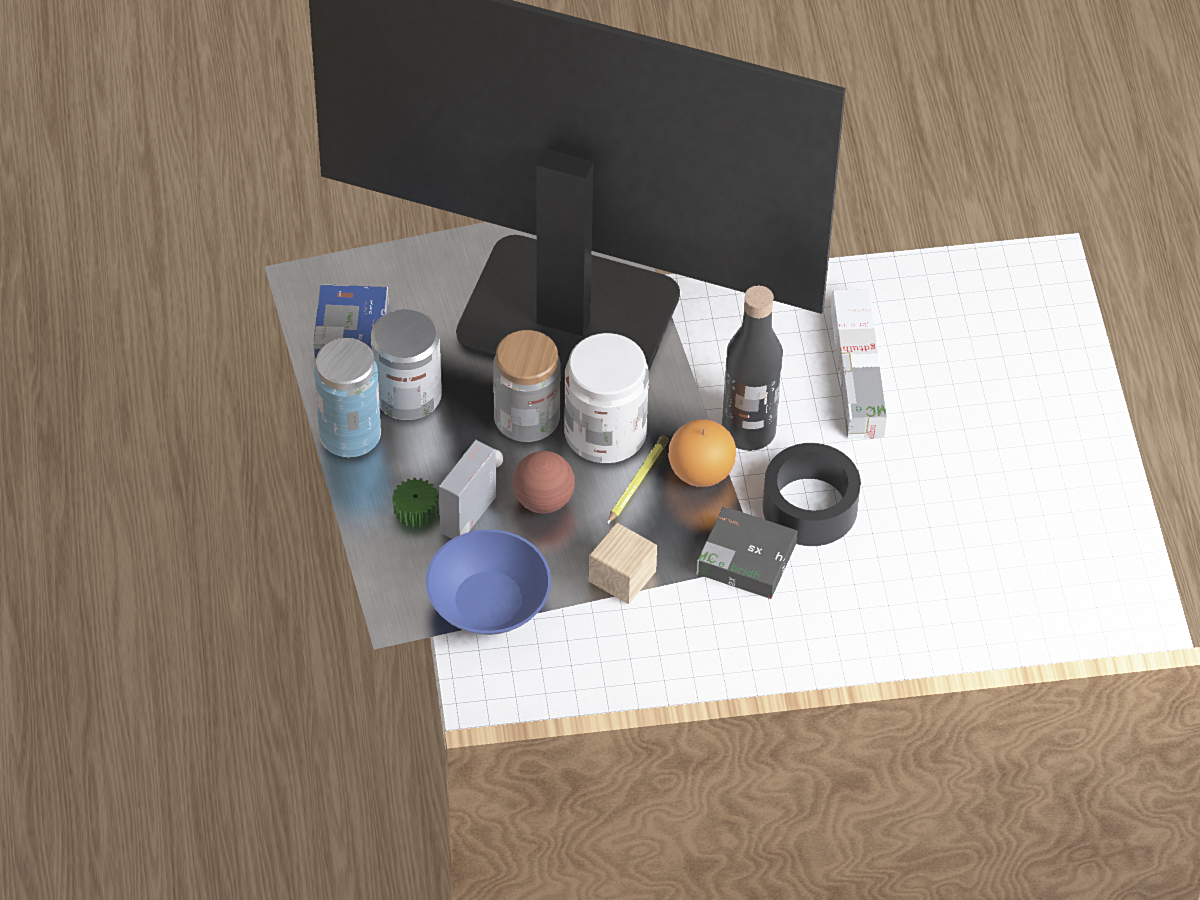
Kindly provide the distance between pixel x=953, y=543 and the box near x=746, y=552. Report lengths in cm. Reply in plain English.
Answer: The vector from pixel x=953, y=543 to the box near x=746, y=552 has a length of 23 centimeters.
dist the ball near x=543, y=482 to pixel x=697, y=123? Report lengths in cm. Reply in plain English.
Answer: The distance from the ball near x=543, y=482 to pixel x=697, y=123 is 42 centimeters.
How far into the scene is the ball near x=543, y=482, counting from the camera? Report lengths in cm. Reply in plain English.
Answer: In this image, the depth of the ball near x=543, y=482 is roughly 404 centimeters.
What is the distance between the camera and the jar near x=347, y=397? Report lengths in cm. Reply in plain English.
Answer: The camera sees the jar near x=347, y=397 at a depth of 403 centimeters.
